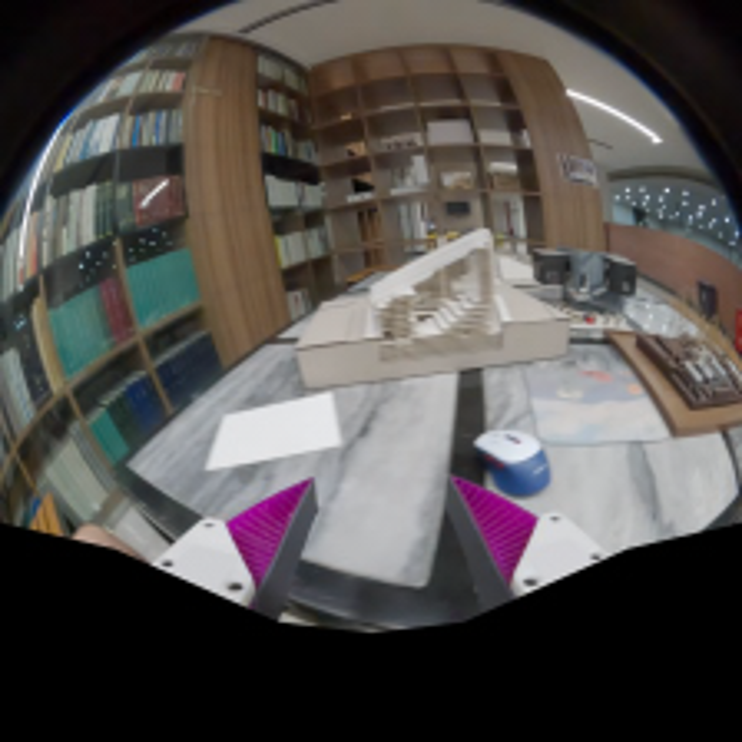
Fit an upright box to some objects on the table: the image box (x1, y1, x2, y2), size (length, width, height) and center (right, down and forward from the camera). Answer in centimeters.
blue and white computer mouse: [474, 431, 550, 497], [8.9, 5.9, 3.7], [16.3, 10.6, 29.3] cm

